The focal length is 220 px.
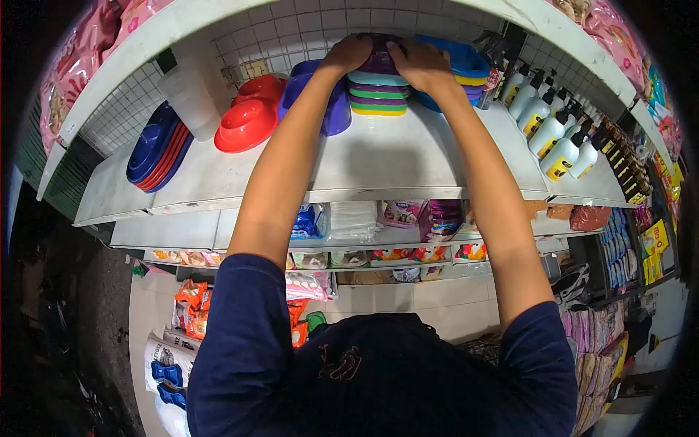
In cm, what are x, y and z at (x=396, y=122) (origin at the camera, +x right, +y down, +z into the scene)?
(8.5, -21.0, 39.6)

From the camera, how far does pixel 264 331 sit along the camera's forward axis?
17.5cm

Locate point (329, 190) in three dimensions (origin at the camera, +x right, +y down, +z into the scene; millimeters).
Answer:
(-36, -60, 335)

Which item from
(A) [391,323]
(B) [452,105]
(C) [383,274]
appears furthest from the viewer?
(C) [383,274]

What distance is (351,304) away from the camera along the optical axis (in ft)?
4.63

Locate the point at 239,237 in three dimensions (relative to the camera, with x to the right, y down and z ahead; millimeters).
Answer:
(-125, 8, 225)

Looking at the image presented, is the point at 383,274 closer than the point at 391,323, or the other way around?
the point at 391,323

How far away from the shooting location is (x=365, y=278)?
1391 mm

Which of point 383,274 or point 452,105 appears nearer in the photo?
point 452,105

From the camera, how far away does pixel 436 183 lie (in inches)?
13.27

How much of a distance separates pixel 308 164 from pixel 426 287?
4.319ft

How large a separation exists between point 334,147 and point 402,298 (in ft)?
4.09

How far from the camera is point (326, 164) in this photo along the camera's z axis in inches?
14.11

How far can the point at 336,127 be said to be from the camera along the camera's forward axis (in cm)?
38.0

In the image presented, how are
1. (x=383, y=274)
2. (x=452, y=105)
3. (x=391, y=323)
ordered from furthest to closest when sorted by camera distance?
(x=383, y=274) → (x=391, y=323) → (x=452, y=105)

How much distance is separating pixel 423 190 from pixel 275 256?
0.23m

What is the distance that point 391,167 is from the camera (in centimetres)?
35.6

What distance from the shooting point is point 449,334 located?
54.67 inches

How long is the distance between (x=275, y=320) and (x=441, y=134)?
0.41 meters

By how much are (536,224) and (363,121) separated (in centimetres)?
72.0

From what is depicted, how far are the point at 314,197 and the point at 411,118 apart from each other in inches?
10.04

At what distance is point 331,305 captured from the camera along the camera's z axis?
4.639ft
